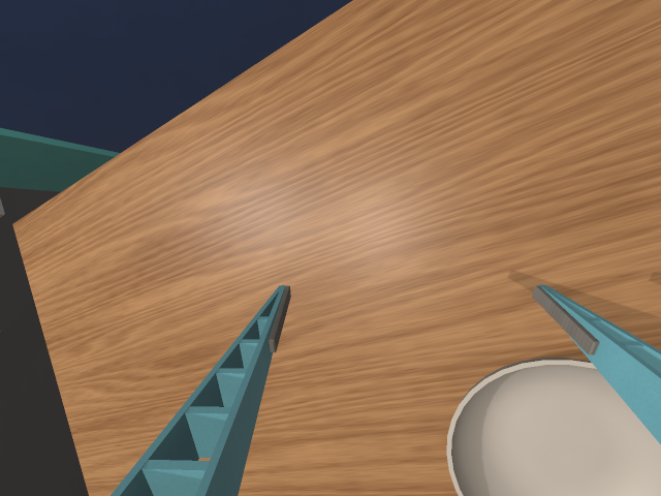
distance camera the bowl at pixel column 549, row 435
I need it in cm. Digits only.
21.7
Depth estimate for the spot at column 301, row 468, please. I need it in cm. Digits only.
29.7
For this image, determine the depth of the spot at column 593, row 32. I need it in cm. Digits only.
19.6
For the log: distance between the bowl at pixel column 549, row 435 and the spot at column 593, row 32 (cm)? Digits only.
26.3
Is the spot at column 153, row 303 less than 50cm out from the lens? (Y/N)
Y
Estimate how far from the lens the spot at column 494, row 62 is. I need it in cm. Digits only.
21.6
